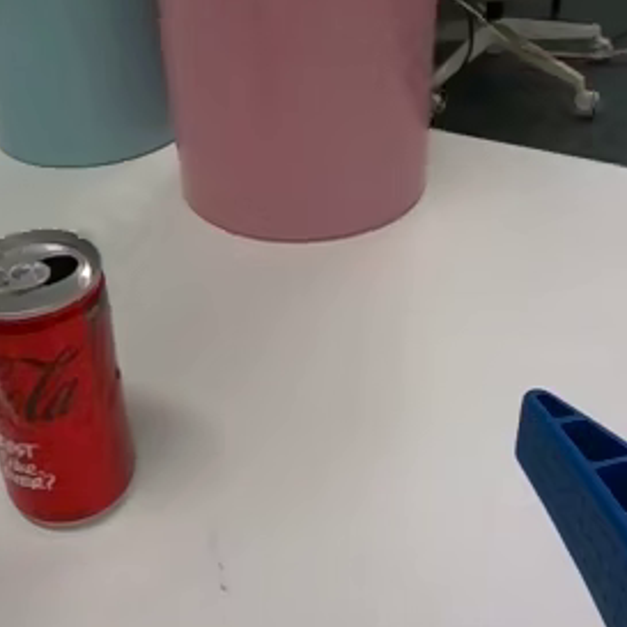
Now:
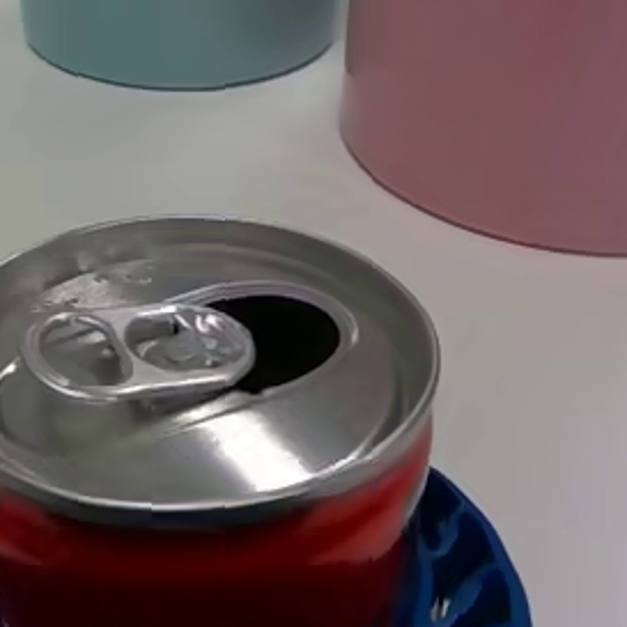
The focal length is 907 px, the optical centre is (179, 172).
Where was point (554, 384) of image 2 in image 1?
[260, 307]
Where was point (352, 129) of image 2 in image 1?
[183, 182]
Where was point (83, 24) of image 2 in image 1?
[26, 131]
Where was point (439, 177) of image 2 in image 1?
[221, 206]
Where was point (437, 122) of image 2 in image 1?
[213, 175]
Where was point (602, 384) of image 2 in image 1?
[285, 305]
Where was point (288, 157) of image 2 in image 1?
[147, 202]
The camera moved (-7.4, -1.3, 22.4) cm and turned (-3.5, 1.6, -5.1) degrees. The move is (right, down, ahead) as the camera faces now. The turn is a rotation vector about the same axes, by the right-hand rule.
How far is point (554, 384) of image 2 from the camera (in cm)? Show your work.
In image 1: (260, 307)
Lens distortion: small
With the camera's turn undone = (260, 307) rotated by (3.5, -1.6, 5.1) degrees = (224, 256)
Shift in x = 224 - 554 = -330 px
Pixels from centre = 224 - 179 = 45 px
Depth = (focal length * move right - pixels from centre * move ahead) / shift = (907 * (-7.4) - 45 * 22.4) / (-330) = (-6711.8 - 1008) / (-330) = -7719.8 / (-330) = 23.4 cm
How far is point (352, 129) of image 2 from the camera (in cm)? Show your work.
In image 1: (183, 182)
Lens distortion: small
With the camera's turn undone = (183, 182) rotated by (3.5, -1.6, 5.1) degrees = (159, 126)
Shift in x = 159 - 352 = -193 px
Pixels from centre = 159 - 179 = -20 px
Depth = (focal length * move right - pixels from centre * move ahead) / shift = (907 * (-7.4) - (-20) * 22.4) / (-193) = (-6711.8 - (-448)) / (-193) = -6263.8 / (-193) = 32.5 cm
